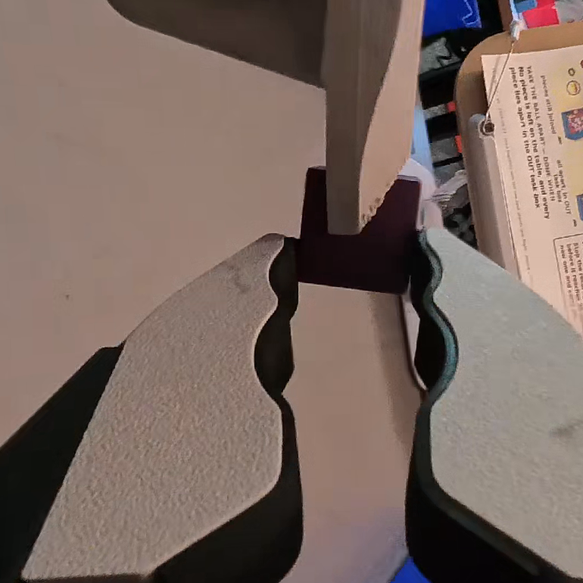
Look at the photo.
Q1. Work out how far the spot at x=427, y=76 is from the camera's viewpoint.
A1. Approx. 149.3 cm.

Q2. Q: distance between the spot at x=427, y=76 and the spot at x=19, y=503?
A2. Approx. 157.6 cm.

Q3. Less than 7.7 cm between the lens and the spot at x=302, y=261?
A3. Nope.

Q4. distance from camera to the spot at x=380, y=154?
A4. Approx. 11.4 cm.

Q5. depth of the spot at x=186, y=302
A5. Approx. 10.6 cm.

